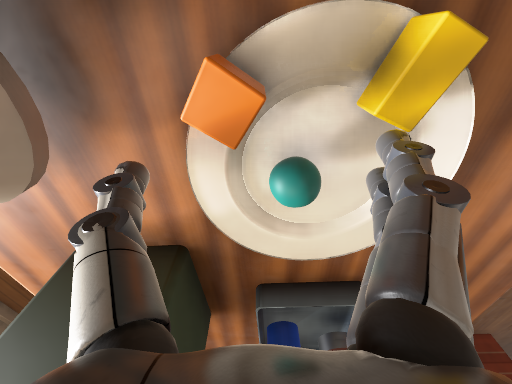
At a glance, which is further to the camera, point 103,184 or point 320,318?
point 320,318

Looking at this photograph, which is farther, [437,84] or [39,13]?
[39,13]

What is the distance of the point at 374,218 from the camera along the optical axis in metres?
0.10

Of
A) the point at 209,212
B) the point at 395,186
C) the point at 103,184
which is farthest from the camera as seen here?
the point at 209,212

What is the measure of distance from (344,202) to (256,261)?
13.2cm

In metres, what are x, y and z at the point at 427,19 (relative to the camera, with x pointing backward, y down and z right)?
(-0.104, -0.084, 0.084)

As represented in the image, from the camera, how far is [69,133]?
6.90 inches

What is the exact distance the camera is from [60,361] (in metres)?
0.16

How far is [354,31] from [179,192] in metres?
0.18

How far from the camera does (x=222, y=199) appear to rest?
0.636 feet

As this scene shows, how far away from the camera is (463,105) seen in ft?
0.48

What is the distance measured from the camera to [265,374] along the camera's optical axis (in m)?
0.03

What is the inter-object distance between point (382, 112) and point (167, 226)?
0.727 feet

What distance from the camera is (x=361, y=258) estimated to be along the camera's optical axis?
0.874ft

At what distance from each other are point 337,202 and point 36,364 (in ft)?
0.91

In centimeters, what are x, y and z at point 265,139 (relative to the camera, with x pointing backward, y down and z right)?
(-17.2, -4.3, 0.8)

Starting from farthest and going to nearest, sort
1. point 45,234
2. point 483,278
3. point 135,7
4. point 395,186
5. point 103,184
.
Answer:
1. point 483,278
2. point 45,234
3. point 135,7
4. point 103,184
5. point 395,186

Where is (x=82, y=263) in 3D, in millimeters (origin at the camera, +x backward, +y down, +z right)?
(-64, 22, -52)

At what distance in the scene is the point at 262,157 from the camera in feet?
0.60

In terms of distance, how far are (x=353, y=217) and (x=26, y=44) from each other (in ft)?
0.95

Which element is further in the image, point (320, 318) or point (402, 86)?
point (320, 318)

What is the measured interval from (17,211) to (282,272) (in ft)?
1.00

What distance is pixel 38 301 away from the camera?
20.1cm
